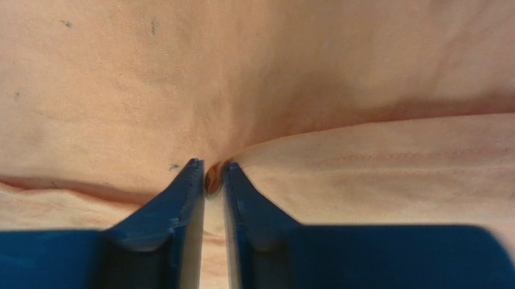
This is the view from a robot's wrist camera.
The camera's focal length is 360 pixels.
[INFO] the orange t-shirt at (114, 52) left or right of hand: left
[INFO] fingertip plane to the orange t-shirt at (114, 52): 5.1 cm
